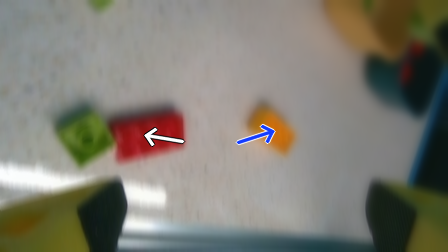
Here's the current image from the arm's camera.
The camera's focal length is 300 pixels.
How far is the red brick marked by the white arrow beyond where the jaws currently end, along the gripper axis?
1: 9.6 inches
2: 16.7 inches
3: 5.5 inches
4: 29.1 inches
3
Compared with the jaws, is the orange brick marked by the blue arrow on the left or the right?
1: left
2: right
2
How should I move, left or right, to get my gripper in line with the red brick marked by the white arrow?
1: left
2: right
1
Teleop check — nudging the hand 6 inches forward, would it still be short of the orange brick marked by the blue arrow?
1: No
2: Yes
2
